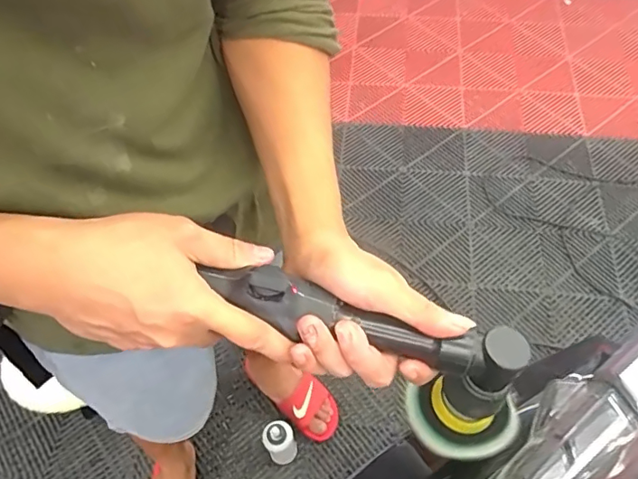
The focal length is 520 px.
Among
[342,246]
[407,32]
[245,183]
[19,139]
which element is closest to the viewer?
[19,139]

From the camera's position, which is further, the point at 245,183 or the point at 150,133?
the point at 245,183

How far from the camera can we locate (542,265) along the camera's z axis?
4.981 ft

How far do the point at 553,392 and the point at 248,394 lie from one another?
104.3cm

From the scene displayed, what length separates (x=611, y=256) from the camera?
153.6 cm

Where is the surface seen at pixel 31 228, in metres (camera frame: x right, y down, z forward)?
(-0.166, -0.007, 0.301)

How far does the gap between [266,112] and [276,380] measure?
0.96 meters

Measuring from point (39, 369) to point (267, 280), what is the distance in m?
0.45

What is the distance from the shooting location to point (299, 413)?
1.23 m

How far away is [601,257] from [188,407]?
129.6cm

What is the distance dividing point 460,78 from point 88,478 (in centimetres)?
181.8

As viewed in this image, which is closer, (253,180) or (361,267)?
(361,267)

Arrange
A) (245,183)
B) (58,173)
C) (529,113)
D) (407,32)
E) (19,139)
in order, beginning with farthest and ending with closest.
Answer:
(407,32) > (529,113) > (245,183) > (58,173) > (19,139)

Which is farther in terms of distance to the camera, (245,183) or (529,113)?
(529,113)

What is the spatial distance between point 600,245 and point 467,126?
610 mm

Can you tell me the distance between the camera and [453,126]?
73.92 inches

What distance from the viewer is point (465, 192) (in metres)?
1.68

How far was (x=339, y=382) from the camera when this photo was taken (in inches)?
52.47

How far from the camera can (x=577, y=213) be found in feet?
5.37

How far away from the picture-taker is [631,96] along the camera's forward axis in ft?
6.39

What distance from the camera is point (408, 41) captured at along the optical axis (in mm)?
2182

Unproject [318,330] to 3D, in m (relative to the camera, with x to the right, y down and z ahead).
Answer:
(0.000, 0.058, 0.332)

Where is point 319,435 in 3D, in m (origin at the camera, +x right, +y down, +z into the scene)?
(0.001, 0.463, 1.236)
